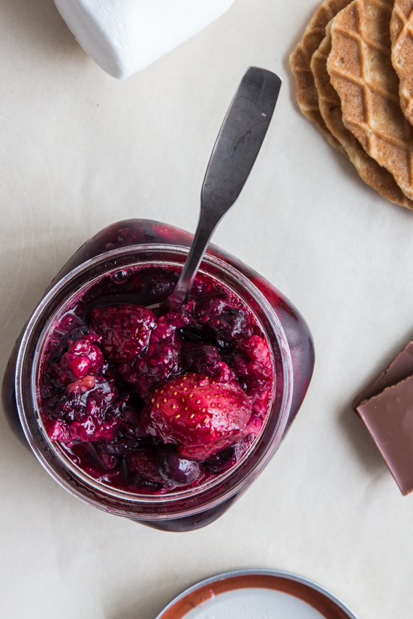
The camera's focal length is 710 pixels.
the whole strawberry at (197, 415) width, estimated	23 mm.
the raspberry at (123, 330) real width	17 mm.
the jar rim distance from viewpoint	208 mm.
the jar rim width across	81 mm.
